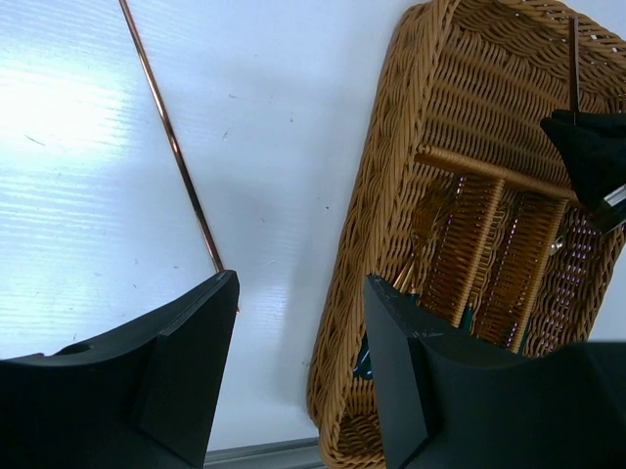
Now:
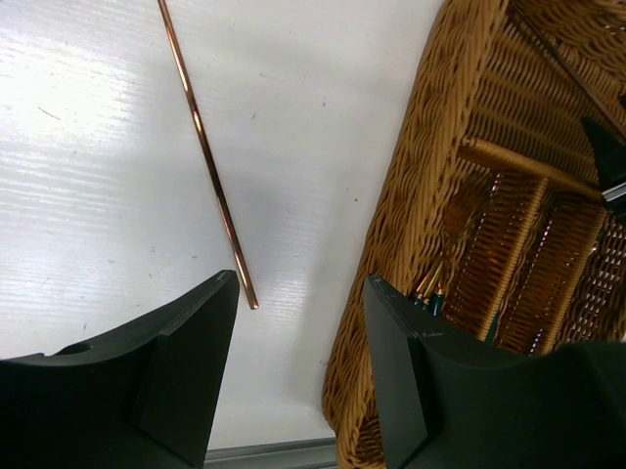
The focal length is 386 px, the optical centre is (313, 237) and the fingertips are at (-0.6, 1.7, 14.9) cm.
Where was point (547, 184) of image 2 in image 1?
[503, 185]
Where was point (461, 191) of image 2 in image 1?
[427, 195]
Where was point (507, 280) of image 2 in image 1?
[472, 277]
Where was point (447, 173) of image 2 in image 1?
[406, 179]
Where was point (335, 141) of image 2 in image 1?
[303, 153]
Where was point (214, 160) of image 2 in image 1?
[190, 176]
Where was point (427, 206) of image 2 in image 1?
[389, 210]
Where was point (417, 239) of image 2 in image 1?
[382, 242]
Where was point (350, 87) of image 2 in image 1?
[316, 103]
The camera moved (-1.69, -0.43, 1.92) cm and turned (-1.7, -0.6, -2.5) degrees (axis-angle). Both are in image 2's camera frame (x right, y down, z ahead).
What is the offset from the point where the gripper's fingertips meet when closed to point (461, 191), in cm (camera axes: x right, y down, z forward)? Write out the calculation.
In image 1: (427, 195)
Lens distortion: small
With the camera's turn undone = (427, 195) rotated by (1.7, 0.6, 2.5) degrees = (434, 188)
Shift in x = 434 - 461 = -27 px
Pixels from centre = 434 - 313 = 121 px
Depth = (focal length × move right - pixels from centre × move ahead) / shift = (386 × (-1.69) - 121 × 1.92) / (-27) = (-652.34 - 232.32) / (-27) = -884.66 / (-27) = 32.8 cm
Right of the camera = (x - centre x) × depth / focal length = (461 - 313) × 32.8 / 386 = 12.6 cm
Down from the camera = (y - centre y) × depth / focal length = (191 - 237) × 32.8 / 386 = -3.9 cm
Offset = (right, down, depth) - fingertips = (12.6, -3.9, 32.8) - (-0.6, 1.7, 14.9) = (13.2, -5.6, 17.9) cm
Is that point where the fingertips would close? no
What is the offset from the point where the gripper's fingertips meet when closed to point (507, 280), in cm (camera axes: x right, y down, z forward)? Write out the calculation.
In image 1: (472, 277)
Lens distortion: small
With the camera's turn undone = (472, 277) rotated by (1.7, 0.6, 2.5) degrees = (475, 273)
Shift in x = 475 - 507 = -32 px
Pixels from centre = 475 - 313 = 162 px
Depth = (focal length × move right - pixels from centre × move ahead) / shift = (386 × (-1.69) - 162 × 1.92) / (-32) = (-652.34 - 311.04) / (-32) = -963.38 / (-32) = 30.1 cm
Right of the camera ≈ 15.3 cm
Down from the camera ≈ 3.4 cm
Offset = (right, down, depth) - fingertips = (15.3, 3.4, 30.1) - (-0.6, 1.7, 14.9) = (15.9, 1.7, 15.2) cm
Is that point where the fingertips would close? no
